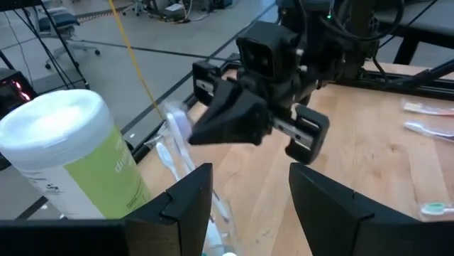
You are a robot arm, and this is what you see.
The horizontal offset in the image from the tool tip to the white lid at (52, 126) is 0.19 meters to the left.
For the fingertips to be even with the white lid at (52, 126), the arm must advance 0.12 meters.
